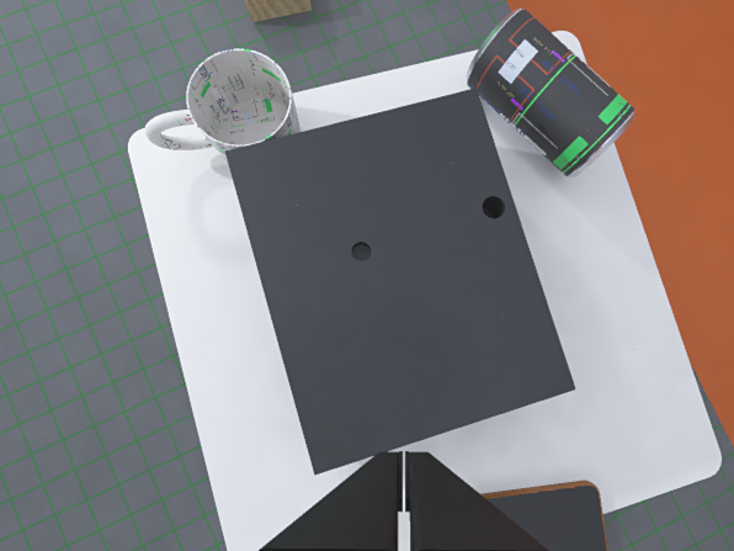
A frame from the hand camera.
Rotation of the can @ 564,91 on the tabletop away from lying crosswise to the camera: 44 deg
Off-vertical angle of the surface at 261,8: 0 deg
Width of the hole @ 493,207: 16 millimetres
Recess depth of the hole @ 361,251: 9 millimetres
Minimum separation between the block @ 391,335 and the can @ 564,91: 30 millimetres
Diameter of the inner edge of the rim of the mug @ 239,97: 69 millimetres
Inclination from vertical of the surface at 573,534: 90 deg
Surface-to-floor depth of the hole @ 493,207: 26 millimetres
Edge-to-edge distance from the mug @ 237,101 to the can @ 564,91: 139 millimetres
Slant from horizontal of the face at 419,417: 0 deg
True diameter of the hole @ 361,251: 13 millimetres
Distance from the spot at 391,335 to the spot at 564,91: 218 millimetres
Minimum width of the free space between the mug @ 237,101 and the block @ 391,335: 6 millimetres
